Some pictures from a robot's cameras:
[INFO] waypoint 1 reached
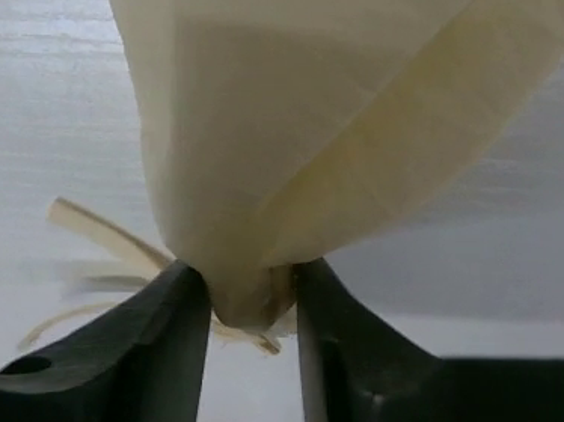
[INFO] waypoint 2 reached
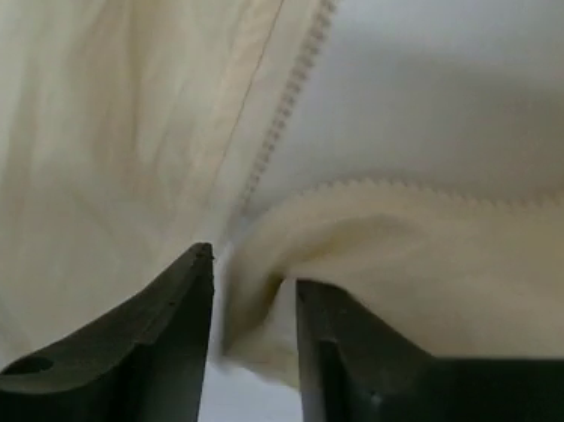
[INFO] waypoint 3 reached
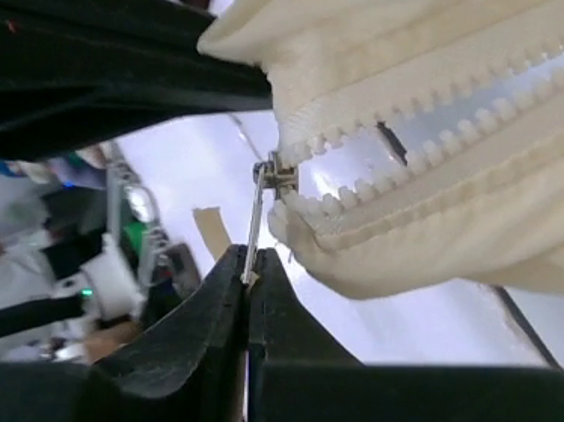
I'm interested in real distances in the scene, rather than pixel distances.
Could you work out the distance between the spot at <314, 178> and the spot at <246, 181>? 0.121 meters.
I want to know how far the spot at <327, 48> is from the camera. 0.117 meters.
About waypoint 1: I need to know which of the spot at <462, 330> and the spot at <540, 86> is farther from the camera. The spot at <462, 330>.
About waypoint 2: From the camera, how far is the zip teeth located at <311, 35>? 0.134 meters.
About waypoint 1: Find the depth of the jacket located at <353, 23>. 0.112 meters.
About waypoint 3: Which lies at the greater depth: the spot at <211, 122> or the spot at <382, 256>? The spot at <211, 122>.
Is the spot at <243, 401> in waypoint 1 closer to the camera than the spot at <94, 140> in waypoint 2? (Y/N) N.
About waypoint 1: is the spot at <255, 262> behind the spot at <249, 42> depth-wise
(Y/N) Y.
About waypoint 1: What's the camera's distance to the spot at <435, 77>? 0.120 meters.
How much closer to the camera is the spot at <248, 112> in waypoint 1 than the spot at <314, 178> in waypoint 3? 0.300 meters.
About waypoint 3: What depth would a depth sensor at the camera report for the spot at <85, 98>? 0.129 meters.
